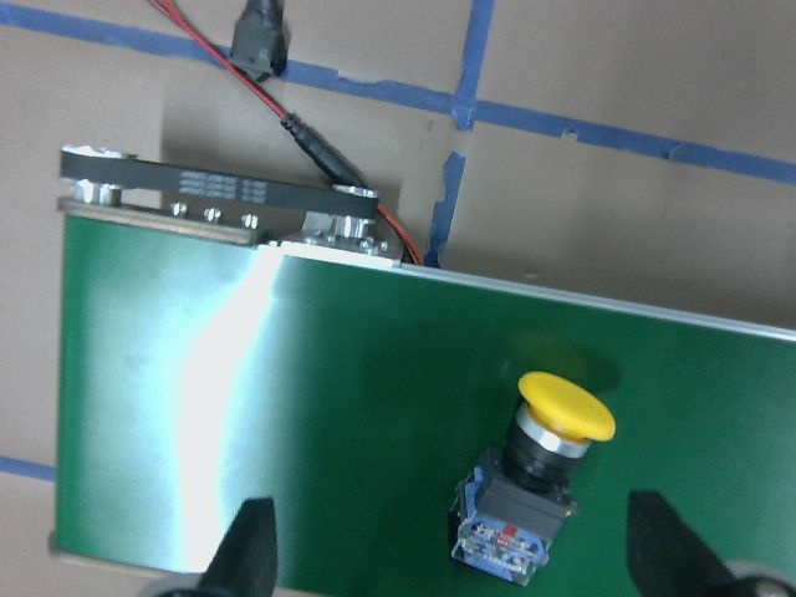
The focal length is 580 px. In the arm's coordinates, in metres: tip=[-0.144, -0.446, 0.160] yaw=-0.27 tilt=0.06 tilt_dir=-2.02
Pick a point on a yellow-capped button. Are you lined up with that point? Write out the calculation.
Yellow-capped button: at (560, 403)
Going straight down, the gripper lands at: (435, 409)
Error right in the image: about 0.045 m
Error up in the image: about 0.009 m
Image right, in the arm's axes = (cos(yaw), sin(yaw)) = (cos(-0.27), sin(-0.27)) = (0.964, -0.267)
Image up, in the arm's axes = (-sin(yaw), cos(yaw)) = (0.267, 0.964)
Move = error right * image right + error up * image up = 0.045 * (0.964, -0.267) + 0.009 * (0.267, 0.964) = (0.046, -0.003) m
New position = tip + move = (-0.144, -0.446) + (0.046, -0.003) = (-0.098, -0.449) m
Length of the move = sqrt(0.046^2 + (-0.003)^2) = 0.046 m
Lined up (within 0.02 m)? 0.046 >= 0.02, so no
